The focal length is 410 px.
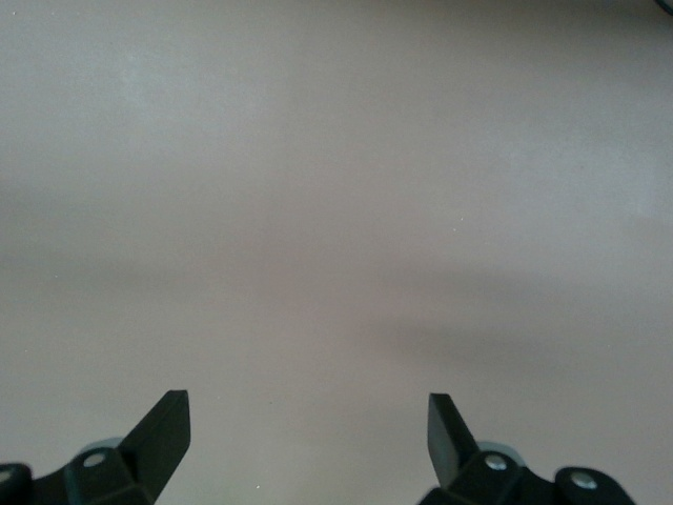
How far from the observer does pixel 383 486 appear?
59.8 centimetres

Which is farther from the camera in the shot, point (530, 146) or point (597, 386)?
point (597, 386)

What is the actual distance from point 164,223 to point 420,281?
34.1cm

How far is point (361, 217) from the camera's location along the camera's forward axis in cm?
52.4

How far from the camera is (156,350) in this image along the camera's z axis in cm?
55.6

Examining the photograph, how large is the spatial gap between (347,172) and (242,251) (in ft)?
0.560

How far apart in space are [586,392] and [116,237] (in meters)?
0.678

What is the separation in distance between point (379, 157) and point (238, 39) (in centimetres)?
21.8

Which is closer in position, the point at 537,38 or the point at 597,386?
the point at 537,38

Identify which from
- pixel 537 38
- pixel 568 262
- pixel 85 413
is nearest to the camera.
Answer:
pixel 537 38

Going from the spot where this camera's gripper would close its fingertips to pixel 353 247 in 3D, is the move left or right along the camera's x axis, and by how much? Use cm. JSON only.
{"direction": "right", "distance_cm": 3.0}

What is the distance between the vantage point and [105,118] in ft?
1.626

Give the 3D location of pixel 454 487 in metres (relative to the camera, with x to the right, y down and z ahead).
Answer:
(0.027, 0.055, 0.096)

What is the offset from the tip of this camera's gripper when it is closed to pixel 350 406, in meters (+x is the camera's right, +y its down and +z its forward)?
(0.027, 0.156, 0.410)

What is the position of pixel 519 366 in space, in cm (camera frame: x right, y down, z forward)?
(25.2, 15.7, 56.5)

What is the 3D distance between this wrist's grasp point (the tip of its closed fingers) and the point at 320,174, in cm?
38.5

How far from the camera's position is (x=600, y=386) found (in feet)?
1.874

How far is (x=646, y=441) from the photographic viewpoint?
0.587 meters

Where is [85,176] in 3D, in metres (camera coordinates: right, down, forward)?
(-0.320, -0.098, 0.509)

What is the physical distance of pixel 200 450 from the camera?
585 mm

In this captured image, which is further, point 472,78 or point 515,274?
point 515,274

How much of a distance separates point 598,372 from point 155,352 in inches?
24.40

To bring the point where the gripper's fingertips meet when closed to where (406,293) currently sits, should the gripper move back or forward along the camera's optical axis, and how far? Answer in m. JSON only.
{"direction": "forward", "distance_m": 0.380}

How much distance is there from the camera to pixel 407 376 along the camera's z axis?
0.566 m

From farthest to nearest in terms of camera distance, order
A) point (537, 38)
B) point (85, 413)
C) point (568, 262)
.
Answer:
point (85, 413), point (568, 262), point (537, 38)

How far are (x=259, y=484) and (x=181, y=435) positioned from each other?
0.534 m

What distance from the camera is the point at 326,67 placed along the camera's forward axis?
48.8 cm
